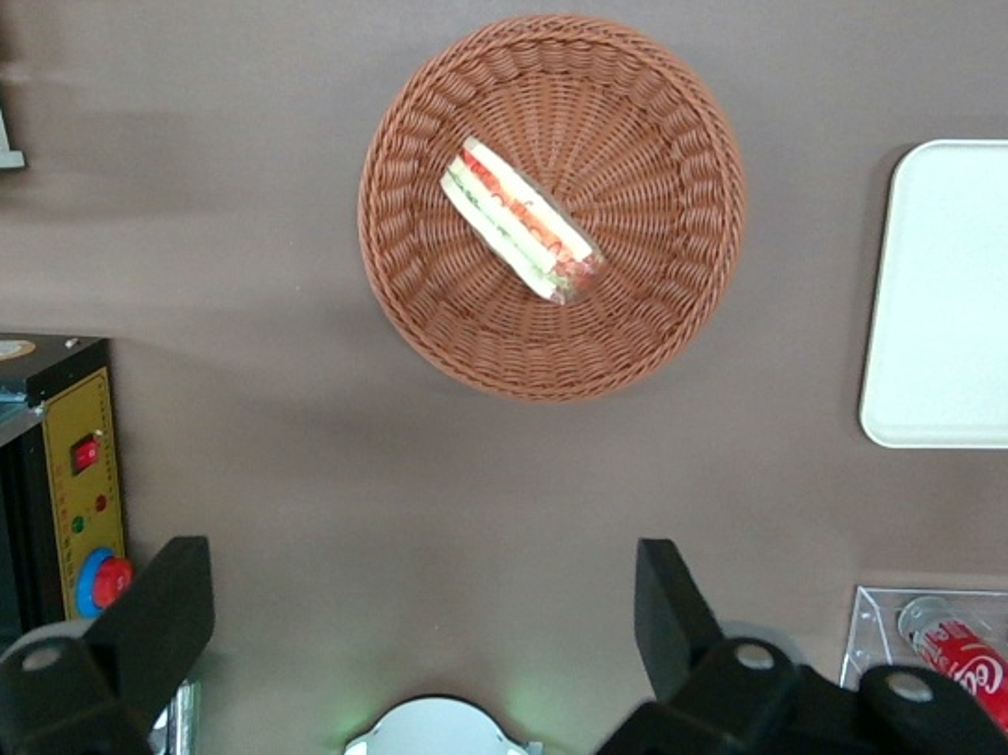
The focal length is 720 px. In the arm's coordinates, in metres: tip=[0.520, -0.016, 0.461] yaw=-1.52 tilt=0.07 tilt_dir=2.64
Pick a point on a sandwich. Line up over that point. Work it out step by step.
Sandwich: at (523, 218)
Spot straight below the gripper: (483, 262)
Offset right in the image: about 0.030 m
Offset up in the image: about 0.044 m
Image right, in the arm's axes = (cos(yaw), sin(yaw)) = (cos(-1.52), sin(-1.52)) = (0.051, -0.999)
Image up, in the arm's axes = (-sin(yaw), cos(yaw)) = (0.999, 0.051)
Move = offset right * image right + offset up * image up = 0.030 * (0.051, -0.999) + 0.044 * (0.999, 0.051) = (0.045, -0.028) m
New position = tip + move = (0.520, -0.016) + (0.045, -0.028) = (0.565, -0.044) m
Length of the move = sqrt(0.045^2 + (-0.028)^2) = 0.053 m
Lined up before moving (within 0.02 m)? 0.053 >= 0.02, so no
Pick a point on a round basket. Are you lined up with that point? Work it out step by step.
Round basket: at (421, 309)
Spot straight below the gripper: (483, 262)
Offset right in the image: about -0.051 m
Offset up in the image: about -0.035 m
Image right, in the arm's axes = (cos(yaw), sin(yaw)) = (cos(-1.52), sin(-1.52)) = (0.051, -0.999)
Image up, in the arm's axes = (-sin(yaw), cos(yaw)) = (0.999, 0.051)
Move = offset right * image right + offset up * image up = -0.051 * (0.051, -0.999) + (-0.035) * (0.999, 0.051) = (-0.038, 0.049) m
New position = tip + move = (0.520, -0.016) + (-0.038, 0.049) = (0.482, 0.033) m
Length of the move = sqrt((-0.038)^2 + 0.049^2) = 0.062 m
Lined up (within 0.02 m)? 0.062 >= 0.02, so no
